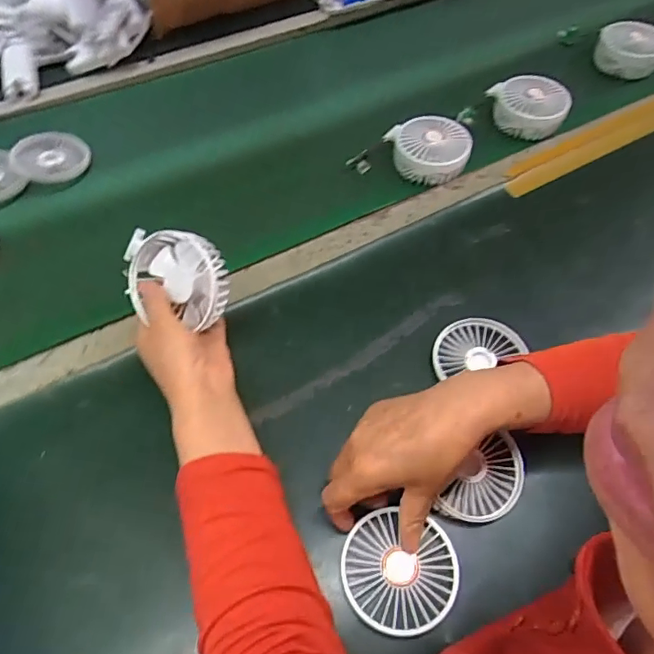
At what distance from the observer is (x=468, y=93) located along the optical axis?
71.8cm

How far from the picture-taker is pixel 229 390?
1.331 ft

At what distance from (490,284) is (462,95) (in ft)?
1.065

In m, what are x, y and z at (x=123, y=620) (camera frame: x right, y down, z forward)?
(-0.150, 0.217, 0.381)

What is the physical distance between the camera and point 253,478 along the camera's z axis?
37.2 cm

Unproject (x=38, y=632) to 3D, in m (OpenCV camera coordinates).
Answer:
(-0.210, 0.222, 0.374)

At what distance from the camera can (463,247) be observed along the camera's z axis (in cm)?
55.7

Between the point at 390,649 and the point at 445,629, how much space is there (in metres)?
0.042

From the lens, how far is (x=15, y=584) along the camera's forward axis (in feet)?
1.270

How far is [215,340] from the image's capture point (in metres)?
0.454

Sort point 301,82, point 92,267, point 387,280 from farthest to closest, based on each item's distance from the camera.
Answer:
point 301,82 > point 92,267 > point 387,280

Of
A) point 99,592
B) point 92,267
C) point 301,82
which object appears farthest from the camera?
point 301,82

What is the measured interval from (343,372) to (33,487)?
10.97 inches

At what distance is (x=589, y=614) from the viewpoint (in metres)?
0.249

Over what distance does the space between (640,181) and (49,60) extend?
790 millimetres

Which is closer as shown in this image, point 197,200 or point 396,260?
point 396,260

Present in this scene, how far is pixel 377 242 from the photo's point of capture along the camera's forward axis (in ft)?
1.770

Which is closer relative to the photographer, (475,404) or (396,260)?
(475,404)

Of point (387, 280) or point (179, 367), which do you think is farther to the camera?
point (387, 280)

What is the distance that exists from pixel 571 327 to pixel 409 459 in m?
0.299

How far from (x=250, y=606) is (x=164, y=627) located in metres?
0.110

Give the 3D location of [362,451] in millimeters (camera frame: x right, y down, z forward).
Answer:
(26, 89, 368)

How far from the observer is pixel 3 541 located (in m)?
0.400
